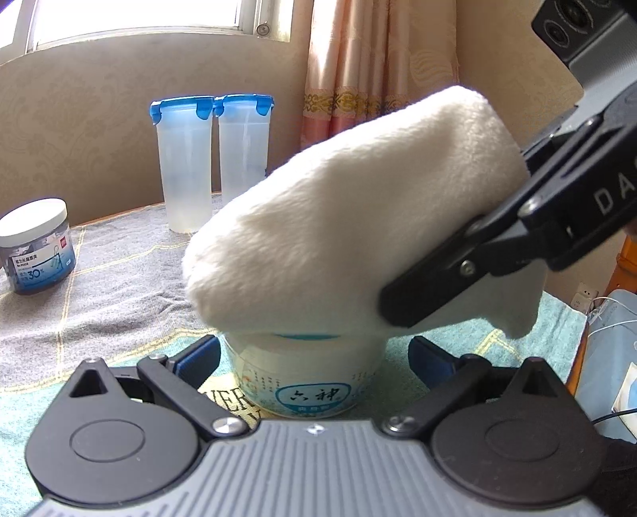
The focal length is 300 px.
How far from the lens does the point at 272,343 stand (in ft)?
0.393

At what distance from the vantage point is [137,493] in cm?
3.2

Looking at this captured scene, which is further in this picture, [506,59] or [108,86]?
[506,59]

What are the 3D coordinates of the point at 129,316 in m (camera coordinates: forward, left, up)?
(0.198, 0.146, -0.038)

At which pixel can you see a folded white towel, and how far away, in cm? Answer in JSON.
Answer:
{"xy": [358, 218], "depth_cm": 10.2}

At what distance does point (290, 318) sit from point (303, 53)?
2.757ft

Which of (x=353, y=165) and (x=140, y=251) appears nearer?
(x=353, y=165)

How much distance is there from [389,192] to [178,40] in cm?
70.4

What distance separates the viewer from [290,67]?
67.8cm

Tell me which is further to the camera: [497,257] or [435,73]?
[435,73]

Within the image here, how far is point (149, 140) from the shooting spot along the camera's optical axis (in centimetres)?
55.1

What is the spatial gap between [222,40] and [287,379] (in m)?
0.757

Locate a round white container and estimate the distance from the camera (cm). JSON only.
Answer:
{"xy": [302, 378], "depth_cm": 12.5}

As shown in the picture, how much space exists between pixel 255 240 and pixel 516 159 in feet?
0.333

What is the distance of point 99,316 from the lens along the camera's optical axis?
19.1 cm

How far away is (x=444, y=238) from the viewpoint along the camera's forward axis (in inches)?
3.82

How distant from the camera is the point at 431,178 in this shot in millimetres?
94

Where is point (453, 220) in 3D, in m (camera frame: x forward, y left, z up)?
(0.094, -0.048, 0.016)

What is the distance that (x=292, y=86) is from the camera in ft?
2.332
